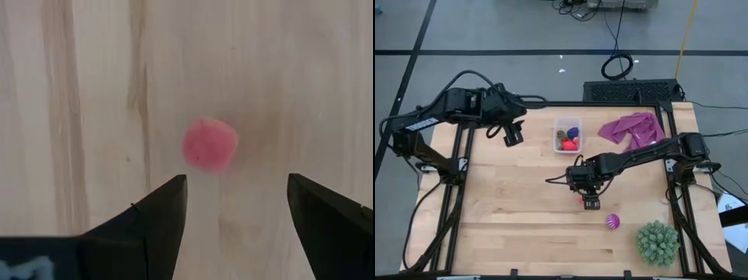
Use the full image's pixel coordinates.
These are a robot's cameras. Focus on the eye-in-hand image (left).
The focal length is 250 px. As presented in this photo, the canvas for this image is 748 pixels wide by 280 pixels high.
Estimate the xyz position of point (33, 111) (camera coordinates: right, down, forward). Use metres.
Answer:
(-0.104, -0.019, 0.182)

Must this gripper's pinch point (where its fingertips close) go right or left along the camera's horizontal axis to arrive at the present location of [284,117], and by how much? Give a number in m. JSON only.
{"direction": "right", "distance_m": 0.036}

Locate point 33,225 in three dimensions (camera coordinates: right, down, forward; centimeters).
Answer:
(-11.5, 6.5, 20.0)

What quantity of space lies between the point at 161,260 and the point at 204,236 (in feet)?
0.336

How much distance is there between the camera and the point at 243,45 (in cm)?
14.2

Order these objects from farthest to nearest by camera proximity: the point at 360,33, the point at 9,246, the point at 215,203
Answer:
the point at 215,203 → the point at 360,33 → the point at 9,246

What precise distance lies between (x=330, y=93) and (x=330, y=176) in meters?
0.050

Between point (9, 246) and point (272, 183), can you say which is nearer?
point (9, 246)

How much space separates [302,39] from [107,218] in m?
0.171

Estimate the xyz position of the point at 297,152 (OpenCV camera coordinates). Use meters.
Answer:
(0.067, 0.008, 0.145)

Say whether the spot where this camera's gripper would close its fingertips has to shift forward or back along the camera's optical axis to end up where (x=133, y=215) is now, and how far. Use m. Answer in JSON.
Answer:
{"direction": "back", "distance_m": 0.037}

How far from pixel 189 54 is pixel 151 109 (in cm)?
4.1

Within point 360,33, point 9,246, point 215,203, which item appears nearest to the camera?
point 9,246

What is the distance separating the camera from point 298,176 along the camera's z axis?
0.322 feet

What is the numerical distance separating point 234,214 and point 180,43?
4.38 inches

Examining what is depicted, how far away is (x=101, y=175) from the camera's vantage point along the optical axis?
0.179 meters

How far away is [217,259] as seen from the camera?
0.169 metres

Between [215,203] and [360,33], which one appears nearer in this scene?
[360,33]

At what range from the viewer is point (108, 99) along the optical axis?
0.550 ft

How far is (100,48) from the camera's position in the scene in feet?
0.535

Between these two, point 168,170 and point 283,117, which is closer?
point 283,117

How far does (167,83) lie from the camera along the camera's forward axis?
15.7cm

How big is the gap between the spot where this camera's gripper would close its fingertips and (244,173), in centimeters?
4.9

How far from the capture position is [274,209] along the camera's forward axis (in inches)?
6.06

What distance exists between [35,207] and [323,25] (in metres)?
0.227

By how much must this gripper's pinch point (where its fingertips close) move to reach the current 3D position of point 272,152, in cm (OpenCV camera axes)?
(3.0, -1.1, 4.1)

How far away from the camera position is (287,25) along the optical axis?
0.442 feet
